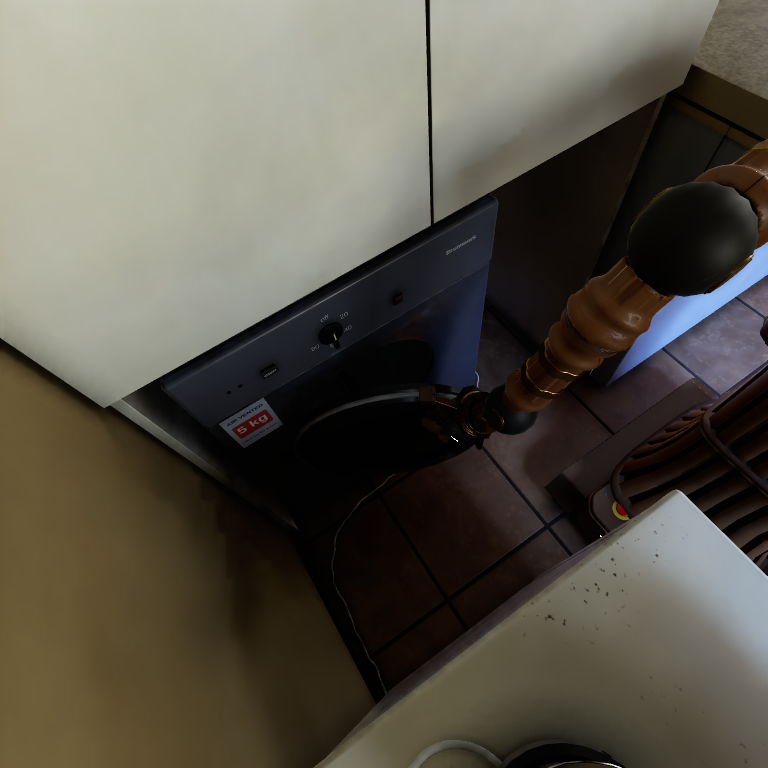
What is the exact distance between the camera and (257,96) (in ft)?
1.31

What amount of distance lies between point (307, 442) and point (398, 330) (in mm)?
276

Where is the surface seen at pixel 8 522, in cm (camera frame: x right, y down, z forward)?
(-25.4, 9.4, 31.4)

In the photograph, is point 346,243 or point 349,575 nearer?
point 346,243

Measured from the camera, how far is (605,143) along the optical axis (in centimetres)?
89.6

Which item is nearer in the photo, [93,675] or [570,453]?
[93,675]

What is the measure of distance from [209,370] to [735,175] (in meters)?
0.63

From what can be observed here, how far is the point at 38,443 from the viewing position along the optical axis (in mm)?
402

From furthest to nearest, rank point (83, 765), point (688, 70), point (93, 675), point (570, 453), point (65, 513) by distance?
point (570, 453)
point (688, 70)
point (65, 513)
point (93, 675)
point (83, 765)

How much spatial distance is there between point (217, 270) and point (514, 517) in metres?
1.07

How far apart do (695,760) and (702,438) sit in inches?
25.34

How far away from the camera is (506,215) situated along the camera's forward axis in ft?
4.23

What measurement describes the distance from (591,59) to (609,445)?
0.92 metres

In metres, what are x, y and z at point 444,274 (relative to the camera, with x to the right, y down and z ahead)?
(0.107, -0.193, 0.819)

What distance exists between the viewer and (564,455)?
4.444 feet

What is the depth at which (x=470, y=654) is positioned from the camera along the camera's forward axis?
446 mm

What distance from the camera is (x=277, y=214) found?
1.627 ft

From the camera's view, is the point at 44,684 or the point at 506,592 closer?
the point at 44,684

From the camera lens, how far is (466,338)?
1065mm

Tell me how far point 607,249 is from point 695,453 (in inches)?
19.67

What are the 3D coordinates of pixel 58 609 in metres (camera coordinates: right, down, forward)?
(-0.218, 0.151, 0.311)

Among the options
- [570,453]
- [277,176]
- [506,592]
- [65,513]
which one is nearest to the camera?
[65,513]

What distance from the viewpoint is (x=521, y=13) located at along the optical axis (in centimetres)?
48.2
